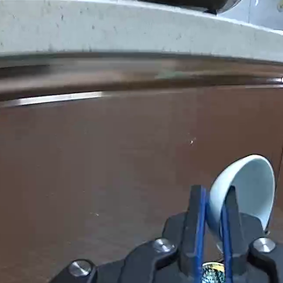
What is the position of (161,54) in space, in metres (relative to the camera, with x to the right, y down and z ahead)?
(0.017, -0.084, 0.250)

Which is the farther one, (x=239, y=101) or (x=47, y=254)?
(x=239, y=101)

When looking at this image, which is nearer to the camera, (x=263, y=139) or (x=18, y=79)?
(x=18, y=79)

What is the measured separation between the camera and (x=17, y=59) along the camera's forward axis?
0.186m

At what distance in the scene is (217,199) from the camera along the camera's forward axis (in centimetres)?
10.7

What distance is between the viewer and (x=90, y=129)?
23.8 cm

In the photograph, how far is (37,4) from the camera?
0.176 m

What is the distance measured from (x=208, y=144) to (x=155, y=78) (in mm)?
115

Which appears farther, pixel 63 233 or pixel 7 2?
pixel 63 233

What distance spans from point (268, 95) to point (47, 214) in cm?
33.3

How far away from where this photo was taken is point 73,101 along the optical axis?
222 millimetres

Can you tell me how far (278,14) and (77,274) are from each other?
4.820 feet

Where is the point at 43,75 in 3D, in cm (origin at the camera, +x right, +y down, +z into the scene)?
(-8.1, -5.0, 20.2)

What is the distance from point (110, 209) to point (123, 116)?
9.7 cm

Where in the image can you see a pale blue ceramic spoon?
(248, 186)

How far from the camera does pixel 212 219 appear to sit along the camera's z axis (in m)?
0.108

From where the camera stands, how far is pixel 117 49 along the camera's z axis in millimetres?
221

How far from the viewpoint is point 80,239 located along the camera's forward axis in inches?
10.41
